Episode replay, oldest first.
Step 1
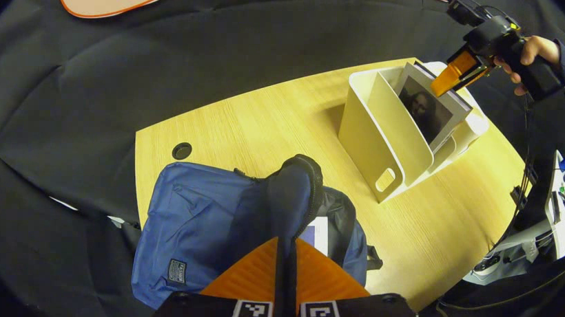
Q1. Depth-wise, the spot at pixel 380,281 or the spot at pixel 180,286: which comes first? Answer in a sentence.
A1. In the depth comparison of the spot at pixel 380,281 and the spot at pixel 180,286, the closer one is the spot at pixel 180,286.

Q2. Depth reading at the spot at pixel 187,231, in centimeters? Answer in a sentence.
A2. In camera coordinates, the spot at pixel 187,231 has a depth of 32.6 centimetres.

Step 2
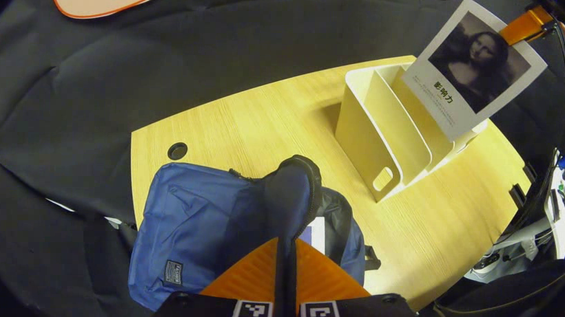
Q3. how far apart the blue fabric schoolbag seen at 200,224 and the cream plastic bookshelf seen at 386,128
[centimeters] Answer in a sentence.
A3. distance from the blue fabric schoolbag seen at 200,224 to the cream plastic bookshelf seen at 386,128 is roughly 43.7 centimetres

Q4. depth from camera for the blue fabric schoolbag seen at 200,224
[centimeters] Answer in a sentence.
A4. Looking through the camera, the blue fabric schoolbag seen at 200,224 is about 33.5 centimetres away.

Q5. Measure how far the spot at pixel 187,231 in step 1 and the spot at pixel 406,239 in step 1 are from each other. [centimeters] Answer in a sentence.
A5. In the real scene, the spot at pixel 187,231 in step 1 and the spot at pixel 406,239 in step 1 are separated by 43.7 centimetres, point to point.

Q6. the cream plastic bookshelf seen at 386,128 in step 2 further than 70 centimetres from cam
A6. nope

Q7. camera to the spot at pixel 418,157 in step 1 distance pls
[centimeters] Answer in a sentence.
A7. The spot at pixel 418,157 in step 1 sits 39.0 centimetres from the camera.

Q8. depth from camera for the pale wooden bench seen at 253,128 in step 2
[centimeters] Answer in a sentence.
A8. The distance from the camera to the pale wooden bench seen at 253,128 in step 2 is 57.0 centimetres.

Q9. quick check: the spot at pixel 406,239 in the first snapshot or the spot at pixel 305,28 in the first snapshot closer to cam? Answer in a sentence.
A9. Between the spot at pixel 406,239 in the first snapshot and the spot at pixel 305,28 in the first snapshot, the lens is nearest to the spot at pixel 406,239 in the first snapshot.

